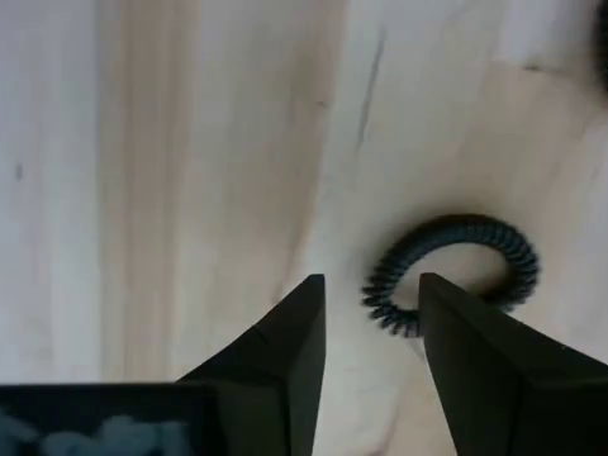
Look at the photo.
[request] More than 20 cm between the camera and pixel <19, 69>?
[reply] No.
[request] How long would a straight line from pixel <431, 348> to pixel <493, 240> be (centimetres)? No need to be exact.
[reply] Around 5 cm.
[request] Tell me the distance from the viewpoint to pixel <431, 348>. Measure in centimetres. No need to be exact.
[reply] Around 9 cm.
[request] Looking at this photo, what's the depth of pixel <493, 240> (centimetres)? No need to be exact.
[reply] Around 13 cm.
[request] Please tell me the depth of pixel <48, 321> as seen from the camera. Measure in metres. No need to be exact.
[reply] Around 0.16 m.
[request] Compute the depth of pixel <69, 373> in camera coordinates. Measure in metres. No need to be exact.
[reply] Around 0.16 m.
